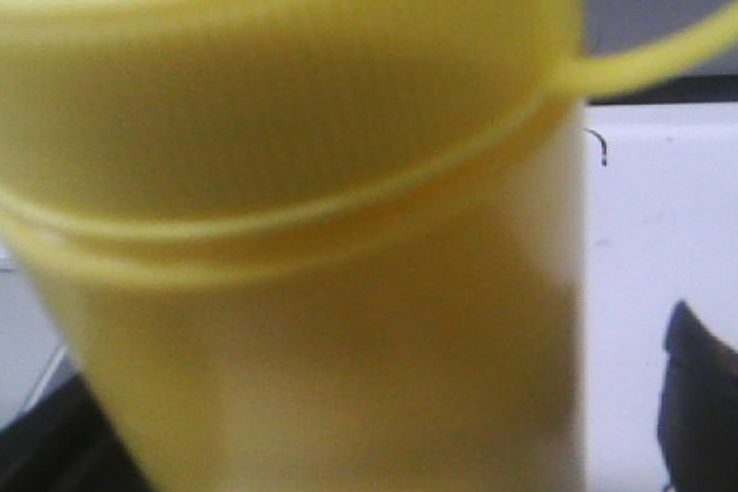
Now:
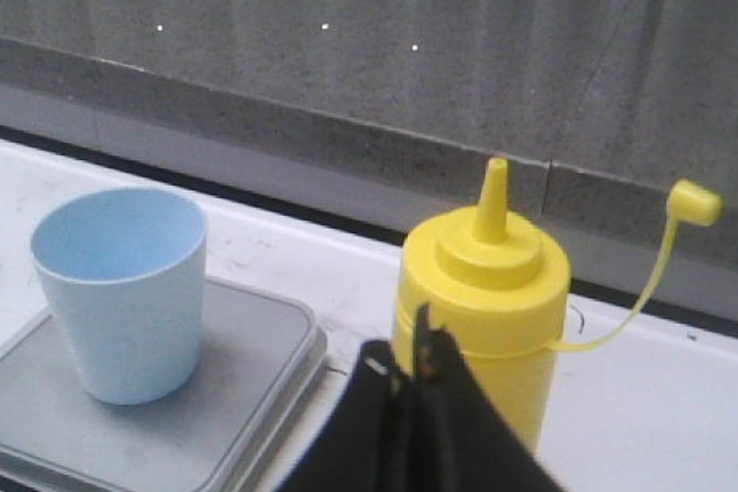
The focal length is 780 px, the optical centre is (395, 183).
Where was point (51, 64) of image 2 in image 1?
out of view
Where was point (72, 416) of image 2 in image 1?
out of view
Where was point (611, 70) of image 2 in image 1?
out of view
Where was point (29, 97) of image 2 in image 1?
out of view
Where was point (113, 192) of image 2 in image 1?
out of view
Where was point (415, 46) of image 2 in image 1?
out of view
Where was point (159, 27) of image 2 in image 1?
out of view
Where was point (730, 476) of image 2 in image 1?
out of view
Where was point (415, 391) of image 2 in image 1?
on the gripper
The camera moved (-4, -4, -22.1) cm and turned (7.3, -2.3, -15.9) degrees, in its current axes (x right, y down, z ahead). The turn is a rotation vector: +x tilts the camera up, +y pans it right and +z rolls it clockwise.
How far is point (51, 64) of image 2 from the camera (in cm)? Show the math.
Match in image 1: out of view, so can't triangulate
Depth by eye ≈ 61.0 cm
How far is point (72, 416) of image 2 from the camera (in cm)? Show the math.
Match in image 1: out of view, so can't triangulate
Depth by eye ≈ 36.7 cm
